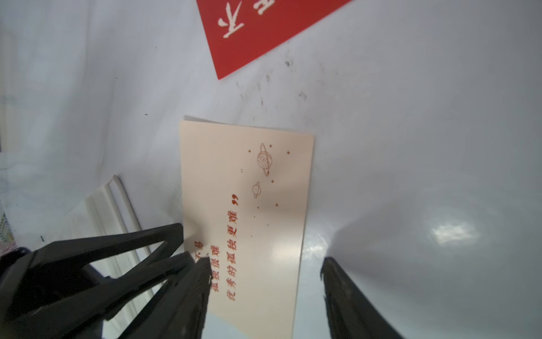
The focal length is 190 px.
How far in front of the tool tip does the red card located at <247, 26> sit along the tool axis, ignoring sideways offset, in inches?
2.4 in.

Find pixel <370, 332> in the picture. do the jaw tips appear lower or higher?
Higher.

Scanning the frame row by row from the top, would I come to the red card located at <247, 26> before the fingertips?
Yes.

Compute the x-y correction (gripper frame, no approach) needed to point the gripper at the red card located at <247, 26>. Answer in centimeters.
Left by 1.1 cm; up by 10.4 cm.

